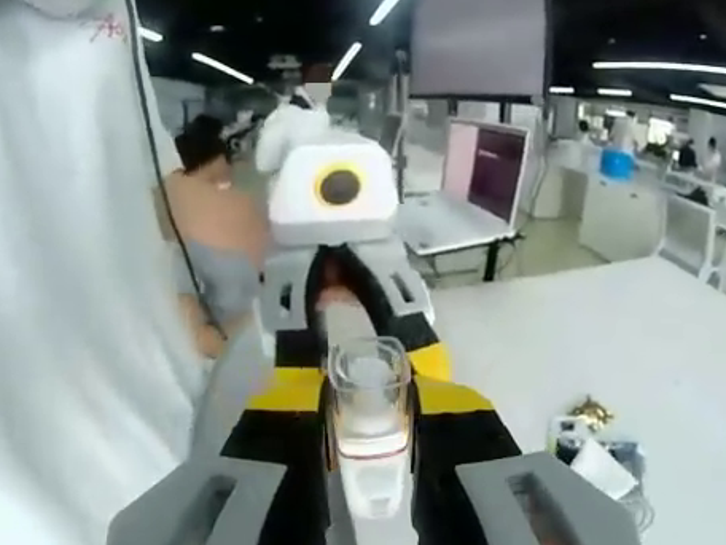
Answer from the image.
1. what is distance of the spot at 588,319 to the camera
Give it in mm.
Close to 630 mm.
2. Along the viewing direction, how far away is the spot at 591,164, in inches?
That's 104.1 in.
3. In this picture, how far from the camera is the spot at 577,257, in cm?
Looks like 258.1 cm.
